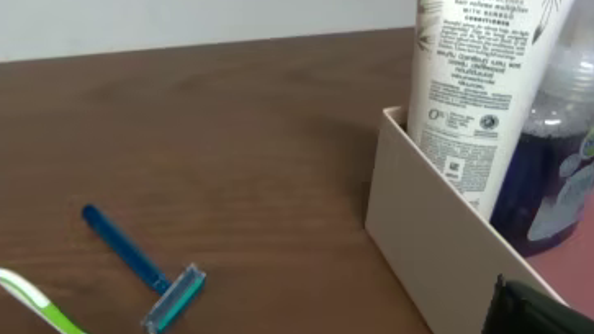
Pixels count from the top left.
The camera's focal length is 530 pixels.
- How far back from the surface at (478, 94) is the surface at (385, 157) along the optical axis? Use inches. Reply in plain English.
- Depth-wise, the surface at (385, 157) exceeds the surface at (478, 94) by 2.0 inches.
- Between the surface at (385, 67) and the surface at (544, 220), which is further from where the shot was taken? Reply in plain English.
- Between the surface at (544, 220) and the surface at (385, 67), the one lying at greater depth is the surface at (385, 67).
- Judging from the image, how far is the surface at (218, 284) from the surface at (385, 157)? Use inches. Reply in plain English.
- The distance from the surface at (218, 284) to the surface at (385, 157) is 4.9 inches.
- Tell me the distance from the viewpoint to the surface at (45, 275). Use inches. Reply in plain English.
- The surface at (45, 275) appears at a camera distance of 12.3 inches.
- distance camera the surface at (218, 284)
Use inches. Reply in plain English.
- In this image, the depth of the surface at (218, 284) is roughly 12.6 inches.
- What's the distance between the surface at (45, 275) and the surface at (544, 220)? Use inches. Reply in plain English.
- A string stretched from the surface at (45, 275) to the surface at (544, 220) would measure 11.7 inches.
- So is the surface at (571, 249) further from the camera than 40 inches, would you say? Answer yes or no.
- no
